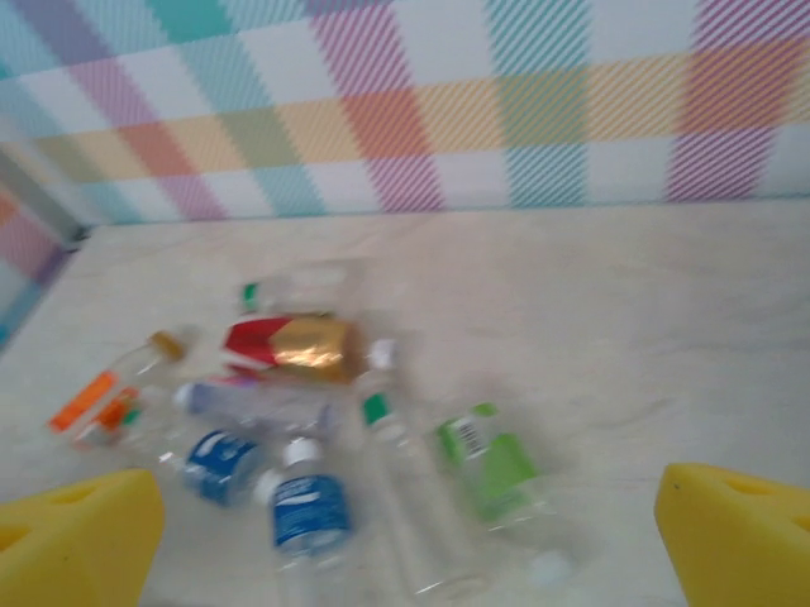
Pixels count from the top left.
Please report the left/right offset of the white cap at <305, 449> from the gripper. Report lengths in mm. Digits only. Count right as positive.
-87
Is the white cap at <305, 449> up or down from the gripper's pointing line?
down
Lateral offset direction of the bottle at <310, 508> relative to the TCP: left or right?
left
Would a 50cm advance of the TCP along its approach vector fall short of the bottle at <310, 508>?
No.
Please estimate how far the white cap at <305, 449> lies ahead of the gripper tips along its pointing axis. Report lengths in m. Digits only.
0.277
